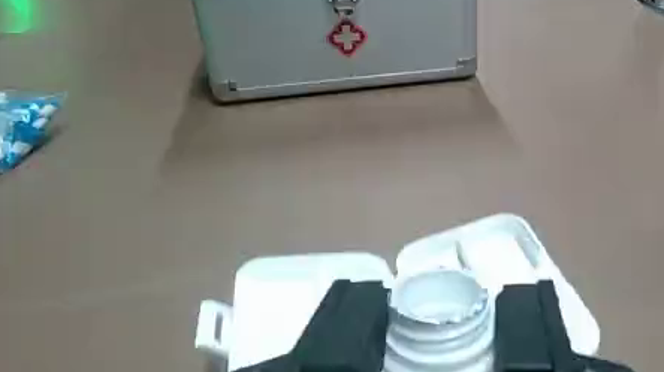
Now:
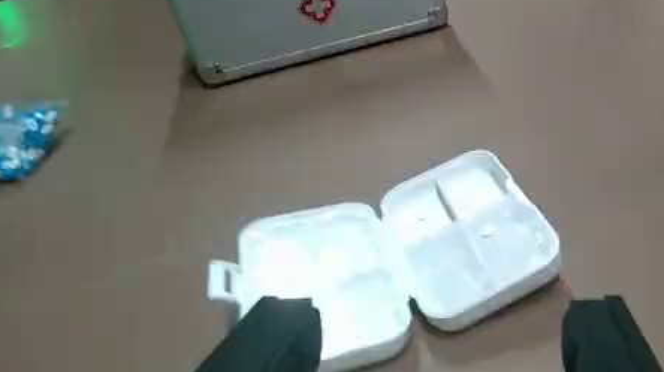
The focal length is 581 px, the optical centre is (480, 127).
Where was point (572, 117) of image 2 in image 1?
[604, 191]
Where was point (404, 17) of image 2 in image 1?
[433, 62]
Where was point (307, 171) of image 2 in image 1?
[315, 209]
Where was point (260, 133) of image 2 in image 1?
[268, 161]
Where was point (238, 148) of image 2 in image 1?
[242, 173]
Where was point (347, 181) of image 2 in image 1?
[358, 227]
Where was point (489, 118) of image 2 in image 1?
[516, 180]
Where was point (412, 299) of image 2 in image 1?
out of view
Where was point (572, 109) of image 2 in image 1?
[604, 183]
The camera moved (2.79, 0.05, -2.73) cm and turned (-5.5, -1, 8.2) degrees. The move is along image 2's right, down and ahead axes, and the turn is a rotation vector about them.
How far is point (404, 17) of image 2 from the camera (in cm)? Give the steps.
Same point in image 1: (433, 62)
Lens distortion: small
Without the rotation = (433, 62) rotated by (5.5, 1, -8.2) degrees = (430, 12)
Shift in x = 430 - 404 = 26 px
Pixels from centre = 430 - 480 = -50 px
Depth = (focal length × move right - pixels from centre × move ahead) / shift = (581 × 2.79 - (-50) × (-2.73)) / 26 = (1620.99 - 136.5) / 26 = 1484.49 / 26 = 57.1 cm
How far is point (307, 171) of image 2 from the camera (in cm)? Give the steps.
Same point in image 1: (315, 209)
Lens distortion: small
Without the rotation = (315, 209) rotated by (5.5, 1, -8.2) degrees = (337, 174)
Shift in x = 337 - 307 = 30 px
Pixels from centre = 337 - 480 = -143 px
Depth = (focal length × move right - pixels from centre × move ahead) / shift = (581 × 2.79 - (-143) × (-2.73)) / 30 = (1620.99 - 390.39) / 30 = 1230.6 / 30 = 41.0 cm
